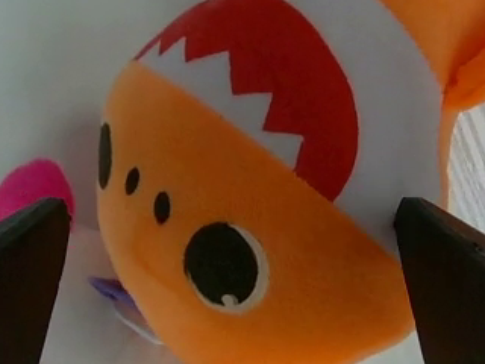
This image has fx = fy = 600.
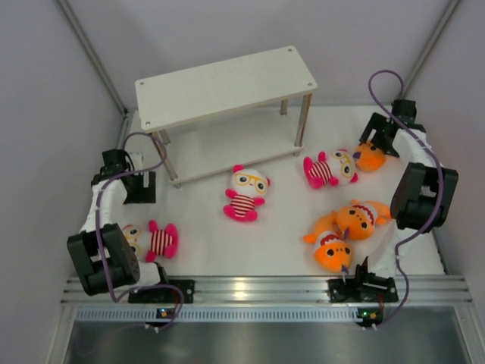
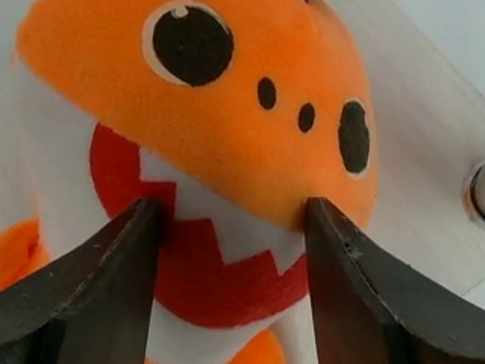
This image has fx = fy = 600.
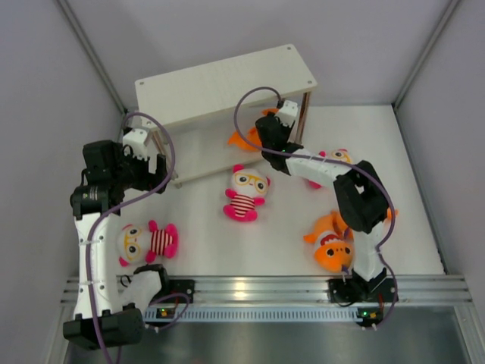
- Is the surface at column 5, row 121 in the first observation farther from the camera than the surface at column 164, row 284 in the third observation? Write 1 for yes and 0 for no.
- 1
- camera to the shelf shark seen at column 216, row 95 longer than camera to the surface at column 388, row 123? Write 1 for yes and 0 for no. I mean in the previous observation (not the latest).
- 0
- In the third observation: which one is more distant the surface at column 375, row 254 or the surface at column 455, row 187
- The surface at column 455, row 187.
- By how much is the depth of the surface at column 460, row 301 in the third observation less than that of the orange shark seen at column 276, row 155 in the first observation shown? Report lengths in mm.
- 57 millimeters.
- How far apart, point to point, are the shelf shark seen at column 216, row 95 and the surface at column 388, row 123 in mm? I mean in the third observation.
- 116 millimeters.
